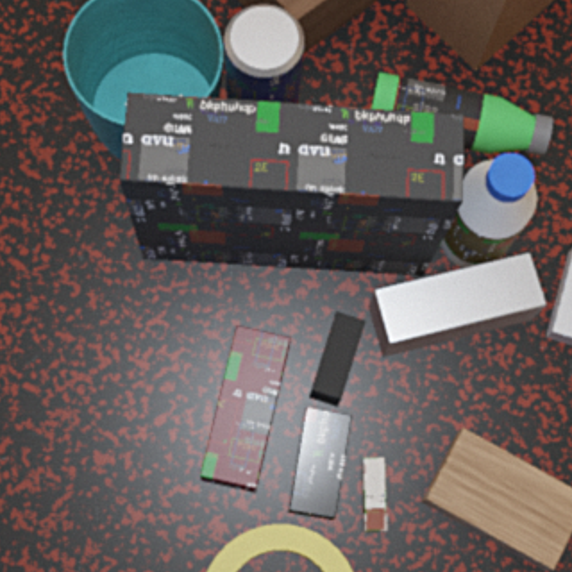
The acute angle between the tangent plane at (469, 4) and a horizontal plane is 90°.
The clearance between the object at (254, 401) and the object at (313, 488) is 2 cm.
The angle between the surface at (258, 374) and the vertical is 90°.
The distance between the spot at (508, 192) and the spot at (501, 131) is 12 cm.
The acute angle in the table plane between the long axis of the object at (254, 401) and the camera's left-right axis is 77°.
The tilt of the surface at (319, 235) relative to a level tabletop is 90°.
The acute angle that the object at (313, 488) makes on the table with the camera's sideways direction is 80°.
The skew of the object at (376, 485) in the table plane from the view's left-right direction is 89°.
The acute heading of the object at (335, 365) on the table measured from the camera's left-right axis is 72°.
